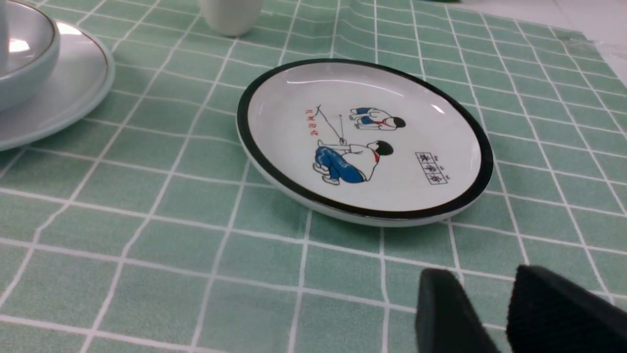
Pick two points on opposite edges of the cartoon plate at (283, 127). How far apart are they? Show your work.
Actual size ≈ 18.8 cm
Edges: (237, 111), (491, 175)
Size in pixels = sqrt((491 - 237)^2 + (175 - 111)^2) = 262 px
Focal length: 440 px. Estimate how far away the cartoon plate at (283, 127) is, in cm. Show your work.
Distance from the camera = focal length * actual size / size in pixels = 440 * 18.8 / 262 = 31.6 cm
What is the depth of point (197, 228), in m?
0.265
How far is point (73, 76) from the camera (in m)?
0.335
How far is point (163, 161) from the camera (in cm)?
30.2
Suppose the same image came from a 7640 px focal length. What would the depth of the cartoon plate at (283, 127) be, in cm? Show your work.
Distance from the camera = focal length * actual size / size in pixels = 7640 * 18.8 / 262 = 548.2 cm
